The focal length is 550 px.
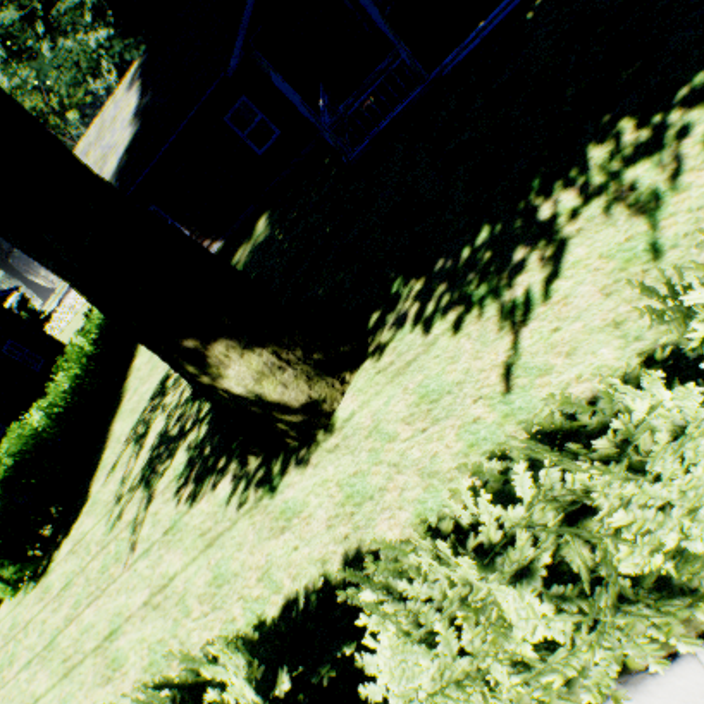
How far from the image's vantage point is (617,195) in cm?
641

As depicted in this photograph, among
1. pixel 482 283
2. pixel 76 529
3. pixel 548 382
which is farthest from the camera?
pixel 76 529

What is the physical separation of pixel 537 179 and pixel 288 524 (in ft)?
19.0

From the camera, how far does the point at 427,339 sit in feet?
24.3

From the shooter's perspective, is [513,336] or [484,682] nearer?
[484,682]

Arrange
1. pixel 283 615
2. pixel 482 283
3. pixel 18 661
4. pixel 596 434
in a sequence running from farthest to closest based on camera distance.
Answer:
1. pixel 18 661
2. pixel 482 283
3. pixel 283 615
4. pixel 596 434

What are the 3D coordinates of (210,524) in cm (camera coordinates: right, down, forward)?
(-229, 280, 869)

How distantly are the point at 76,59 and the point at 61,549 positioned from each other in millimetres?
54212

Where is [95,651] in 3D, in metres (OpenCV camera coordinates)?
(-4.37, 5.11, 8.96)

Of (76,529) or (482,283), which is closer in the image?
(482,283)

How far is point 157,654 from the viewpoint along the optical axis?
752 centimetres

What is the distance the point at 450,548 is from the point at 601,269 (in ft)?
11.5

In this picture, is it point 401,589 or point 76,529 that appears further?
point 76,529

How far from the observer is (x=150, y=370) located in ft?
58.2

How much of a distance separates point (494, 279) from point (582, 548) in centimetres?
417

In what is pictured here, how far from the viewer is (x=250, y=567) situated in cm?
718

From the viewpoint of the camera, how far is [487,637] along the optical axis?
141 inches

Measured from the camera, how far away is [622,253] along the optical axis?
5.79 meters

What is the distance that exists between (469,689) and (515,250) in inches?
205

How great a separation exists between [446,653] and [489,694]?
0.50m

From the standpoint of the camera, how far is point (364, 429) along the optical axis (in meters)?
7.21

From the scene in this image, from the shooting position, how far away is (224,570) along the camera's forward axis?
7.59 m

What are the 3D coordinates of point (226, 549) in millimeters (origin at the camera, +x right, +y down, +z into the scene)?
(-1853, 2930, 7879)
